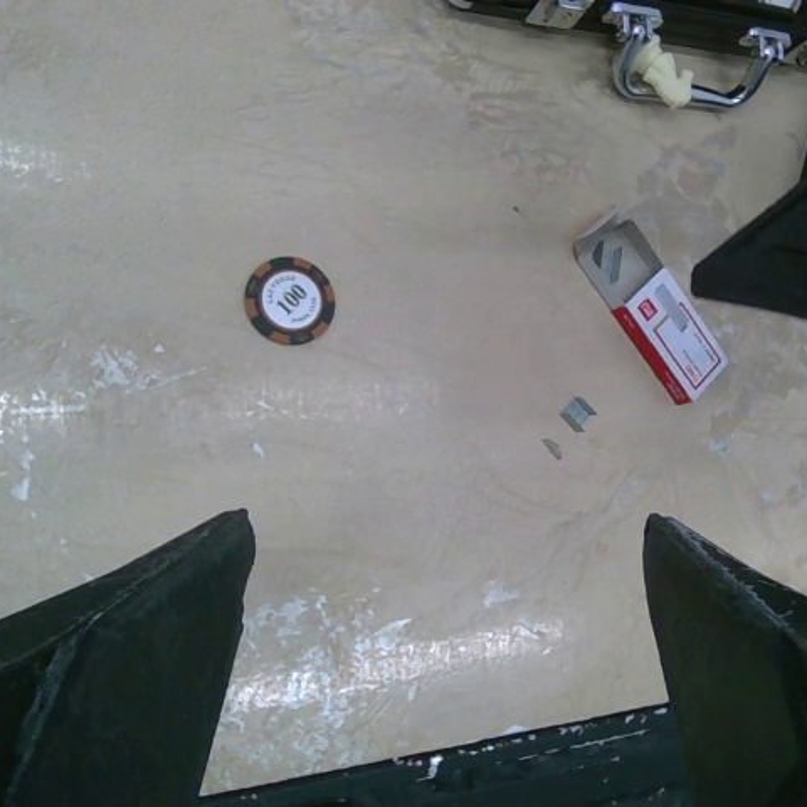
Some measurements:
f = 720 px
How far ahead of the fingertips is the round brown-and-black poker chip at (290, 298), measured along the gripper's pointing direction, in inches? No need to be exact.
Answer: Approximately 7in
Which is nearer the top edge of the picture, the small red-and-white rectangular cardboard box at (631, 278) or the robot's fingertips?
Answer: The small red-and-white rectangular cardboard box at (631, 278)
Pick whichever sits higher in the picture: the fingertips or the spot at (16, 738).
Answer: The fingertips
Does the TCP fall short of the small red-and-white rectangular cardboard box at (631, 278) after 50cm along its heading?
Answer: Nope
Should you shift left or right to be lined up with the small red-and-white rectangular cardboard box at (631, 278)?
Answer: Right
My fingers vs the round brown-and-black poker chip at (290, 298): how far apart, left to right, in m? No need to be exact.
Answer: 0.08m to the left
